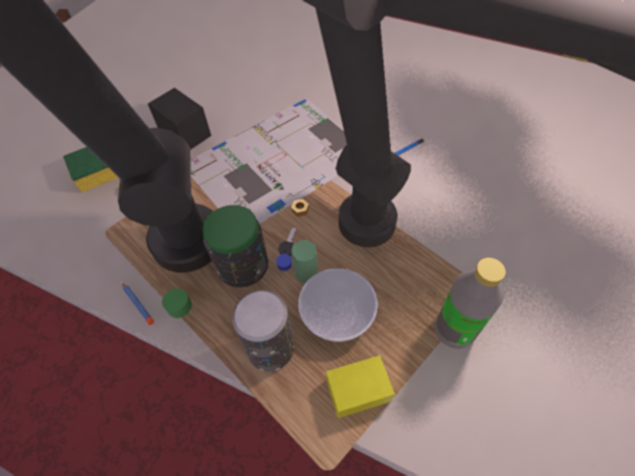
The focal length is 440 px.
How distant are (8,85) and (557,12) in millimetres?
1086

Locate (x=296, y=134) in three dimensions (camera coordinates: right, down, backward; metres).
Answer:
(-0.042, -0.204, -0.865)

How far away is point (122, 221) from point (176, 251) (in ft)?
0.492

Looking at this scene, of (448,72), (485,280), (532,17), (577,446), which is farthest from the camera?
(448,72)

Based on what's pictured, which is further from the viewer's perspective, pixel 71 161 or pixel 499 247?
pixel 71 161

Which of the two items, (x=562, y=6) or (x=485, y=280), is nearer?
(x=562, y=6)

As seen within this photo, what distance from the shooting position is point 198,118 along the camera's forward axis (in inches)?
32.25

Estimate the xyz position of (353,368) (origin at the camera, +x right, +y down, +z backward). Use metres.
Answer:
(0.047, 0.169, -0.568)

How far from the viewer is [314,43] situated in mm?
1039

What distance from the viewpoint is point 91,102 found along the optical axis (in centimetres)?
45.5

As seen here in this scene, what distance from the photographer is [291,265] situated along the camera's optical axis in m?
0.693

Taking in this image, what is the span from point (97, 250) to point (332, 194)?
1.330ft

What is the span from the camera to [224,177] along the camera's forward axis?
0.807m

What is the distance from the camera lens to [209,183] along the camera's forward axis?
799 millimetres

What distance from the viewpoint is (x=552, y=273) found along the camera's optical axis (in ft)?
2.229

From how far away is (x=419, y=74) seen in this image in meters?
0.961

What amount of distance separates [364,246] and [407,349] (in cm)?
17.7
